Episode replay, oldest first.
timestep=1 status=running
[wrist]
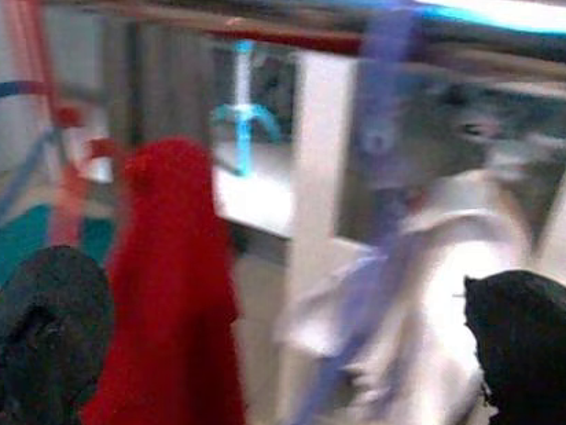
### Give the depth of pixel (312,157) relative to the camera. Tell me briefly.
The camera is separated from pixel (312,157) by 71.1cm.

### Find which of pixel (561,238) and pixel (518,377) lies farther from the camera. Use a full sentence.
Of pixel (561,238) and pixel (518,377), the one with the larger depth is pixel (561,238).

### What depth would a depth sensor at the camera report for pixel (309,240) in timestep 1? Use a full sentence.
Looking through the camera, pixel (309,240) in timestep 1 is about 77.9cm away.

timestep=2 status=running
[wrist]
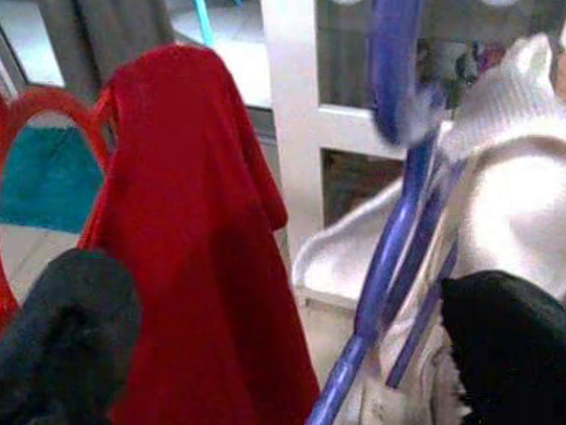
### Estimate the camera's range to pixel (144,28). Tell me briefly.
The camera sees pixel (144,28) at a depth of 98.9cm.

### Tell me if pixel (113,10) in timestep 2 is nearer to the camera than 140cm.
Yes

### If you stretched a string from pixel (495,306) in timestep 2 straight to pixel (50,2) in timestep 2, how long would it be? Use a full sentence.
The Euclidean distance from pixel (495,306) in timestep 2 to pixel (50,2) in timestep 2 measures 107.8cm.

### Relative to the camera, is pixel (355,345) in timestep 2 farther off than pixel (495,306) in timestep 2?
Yes

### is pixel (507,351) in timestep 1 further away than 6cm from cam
Yes

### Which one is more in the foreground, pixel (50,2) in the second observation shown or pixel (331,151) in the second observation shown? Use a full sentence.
Measured from the camera, the closer of pixel (50,2) in the second observation shown and pixel (331,151) in the second observation shown is pixel (331,151) in the second observation shown.

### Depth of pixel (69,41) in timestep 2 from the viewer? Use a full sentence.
From where the picture was taken, pixel (69,41) in timestep 2 is about 103.7cm away.

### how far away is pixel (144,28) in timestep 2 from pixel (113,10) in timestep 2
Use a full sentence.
The straight-line distance between pixel (113,10) in timestep 2 and pixel (144,28) in timestep 2 is 6.2cm.

